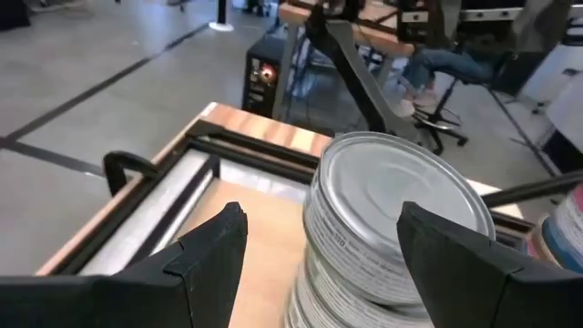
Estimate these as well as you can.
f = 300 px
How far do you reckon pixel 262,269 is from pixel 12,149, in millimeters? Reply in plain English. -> The vector from pixel 262,269 to pixel 12,149 has a length of 1946 mm.
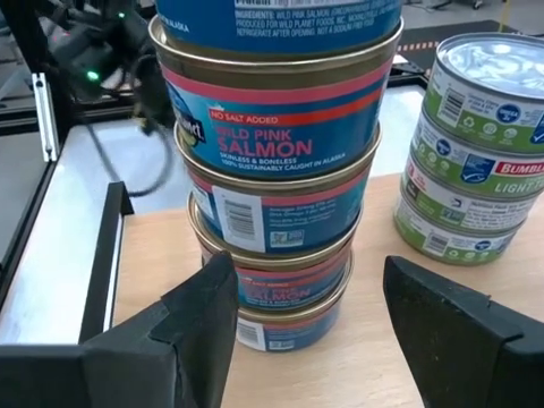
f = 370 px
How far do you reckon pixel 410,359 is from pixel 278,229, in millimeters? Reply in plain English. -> The vector from pixel 410,359 to pixel 278,229 has a length of 67 mm.
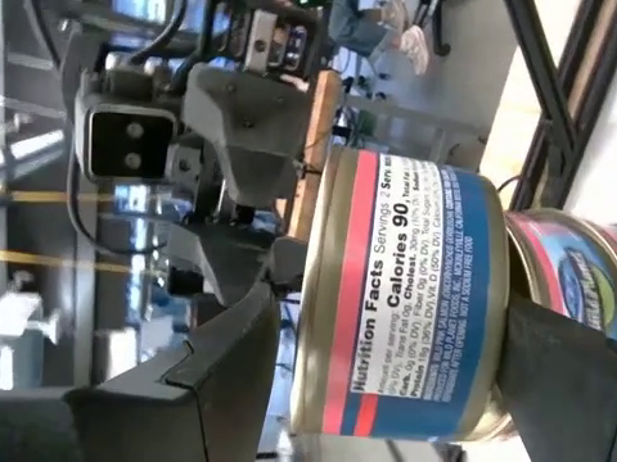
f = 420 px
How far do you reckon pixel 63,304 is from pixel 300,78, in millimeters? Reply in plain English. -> The vector from pixel 63,304 to pixel 300,78 has a length of 4387 mm.
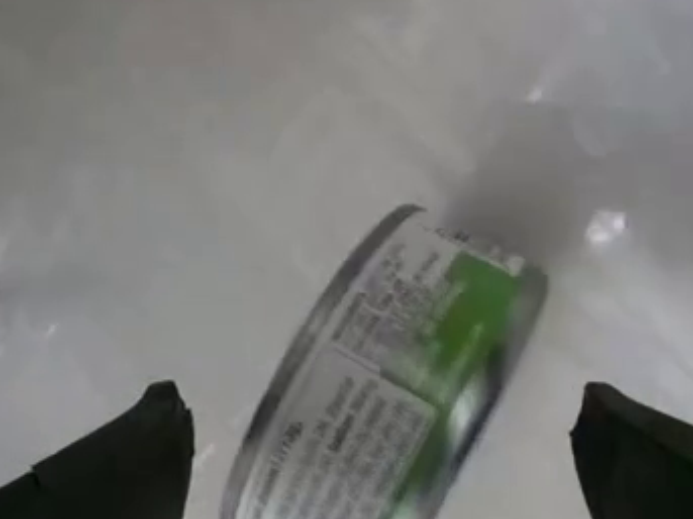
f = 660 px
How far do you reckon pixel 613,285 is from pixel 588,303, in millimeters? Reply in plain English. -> The vector from pixel 613,285 to pixel 588,303 has a length of 7 mm.
